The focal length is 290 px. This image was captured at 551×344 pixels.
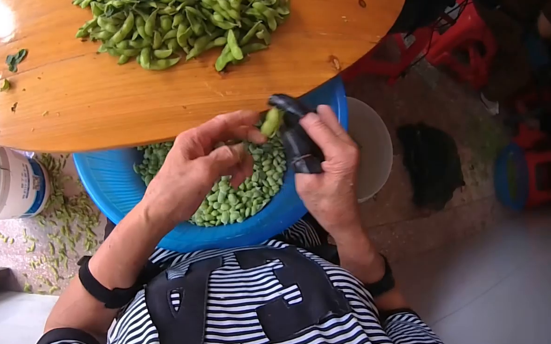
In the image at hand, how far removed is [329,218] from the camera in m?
0.28

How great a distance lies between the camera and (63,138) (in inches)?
10.97

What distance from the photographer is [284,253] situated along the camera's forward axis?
0.31m

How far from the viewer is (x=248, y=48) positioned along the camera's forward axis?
333mm

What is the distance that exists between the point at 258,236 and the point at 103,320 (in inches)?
8.48

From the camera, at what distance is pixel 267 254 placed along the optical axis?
30.7 centimetres

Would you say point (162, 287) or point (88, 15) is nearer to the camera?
point (162, 287)

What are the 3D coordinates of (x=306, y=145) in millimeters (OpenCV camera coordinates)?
(31, -25, 277)

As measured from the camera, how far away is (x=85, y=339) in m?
0.22

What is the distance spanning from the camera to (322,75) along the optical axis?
35.9 cm

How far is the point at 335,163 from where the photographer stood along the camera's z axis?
26.2 centimetres

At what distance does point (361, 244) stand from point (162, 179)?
0.711 feet

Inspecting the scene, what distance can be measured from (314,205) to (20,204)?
3.137 ft

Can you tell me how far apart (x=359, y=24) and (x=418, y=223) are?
1087mm

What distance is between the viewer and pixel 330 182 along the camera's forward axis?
0.865 feet

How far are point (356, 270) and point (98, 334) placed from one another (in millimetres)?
307

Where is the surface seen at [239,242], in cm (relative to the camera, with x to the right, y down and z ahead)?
(-4.2, 8.7, 34.6)

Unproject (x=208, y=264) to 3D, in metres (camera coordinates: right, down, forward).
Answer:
(-0.068, 0.098, 0.286)

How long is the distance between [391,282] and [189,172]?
28.2cm
